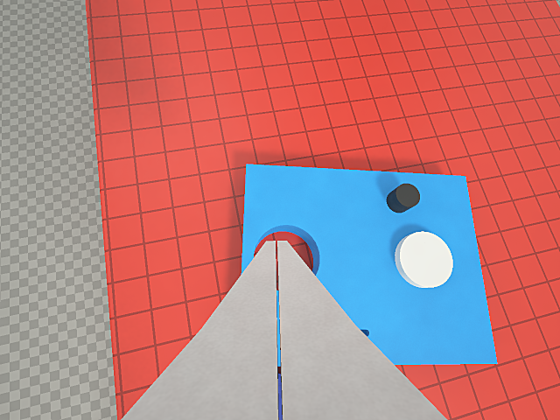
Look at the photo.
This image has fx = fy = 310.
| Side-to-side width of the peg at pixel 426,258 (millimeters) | 46 millimetres |
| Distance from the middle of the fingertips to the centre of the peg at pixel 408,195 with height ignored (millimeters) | 139 millimetres |
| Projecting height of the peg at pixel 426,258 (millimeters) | 9 millimetres |
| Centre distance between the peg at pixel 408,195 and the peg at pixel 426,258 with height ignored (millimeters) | 54 millimetres |
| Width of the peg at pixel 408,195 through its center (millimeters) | 21 millimetres |
